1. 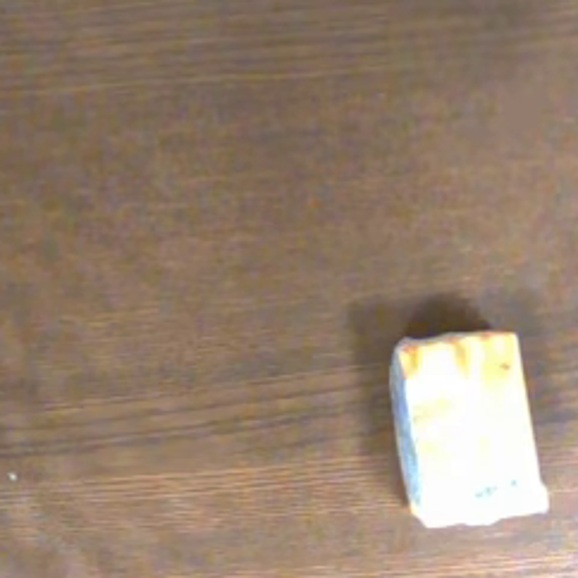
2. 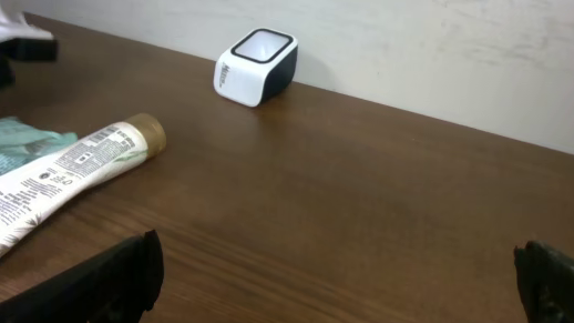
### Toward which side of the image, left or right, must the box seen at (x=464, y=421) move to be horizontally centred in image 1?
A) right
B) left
B)

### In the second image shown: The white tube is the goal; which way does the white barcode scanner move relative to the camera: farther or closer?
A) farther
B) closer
B)

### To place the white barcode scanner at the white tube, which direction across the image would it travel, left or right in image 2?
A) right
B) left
B)

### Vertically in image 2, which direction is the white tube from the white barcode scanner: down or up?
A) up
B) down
B)

